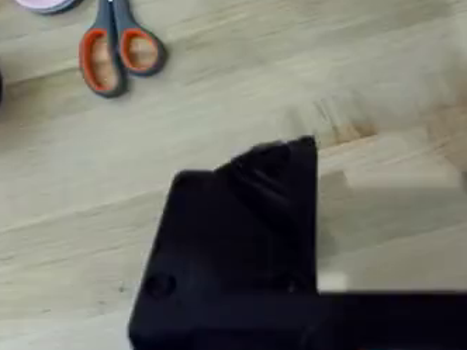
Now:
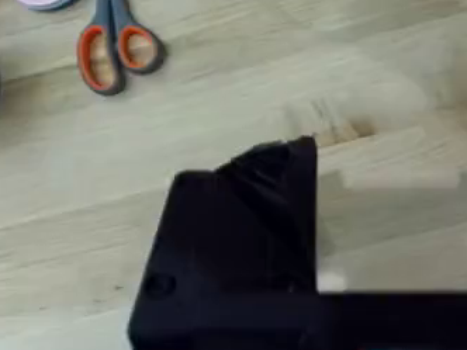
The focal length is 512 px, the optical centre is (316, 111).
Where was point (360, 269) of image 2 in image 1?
[362, 269]
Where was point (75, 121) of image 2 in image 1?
[77, 124]
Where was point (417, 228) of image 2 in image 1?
[419, 228]
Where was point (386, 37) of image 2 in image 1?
[387, 37]
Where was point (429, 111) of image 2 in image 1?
[431, 111]
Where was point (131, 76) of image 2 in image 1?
[133, 78]
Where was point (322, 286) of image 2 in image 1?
[323, 286]
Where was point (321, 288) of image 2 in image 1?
[321, 288]
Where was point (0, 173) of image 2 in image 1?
[4, 176]
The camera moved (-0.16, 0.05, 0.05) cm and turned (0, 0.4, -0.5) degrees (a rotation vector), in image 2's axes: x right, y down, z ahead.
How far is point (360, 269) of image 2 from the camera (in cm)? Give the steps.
Same point in image 1: (362, 269)
Lens distortion: small
Without the rotation = (362, 269) rotated by (0, -0.4, 0.5) degrees = (357, 269)
Shift in x = 357 - 360 = -3 px, too small to triangulate
Depth ≈ 43.1 cm
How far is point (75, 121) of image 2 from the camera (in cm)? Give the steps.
Same point in image 1: (77, 124)
Lens distortion: small
Without the rotation = (77, 124) rotated by (0, -0.4, 0.5) degrees = (73, 122)
Shift in x = 73 - 75 = -2 px, too small to triangulate
Depth ≈ 47.9 cm
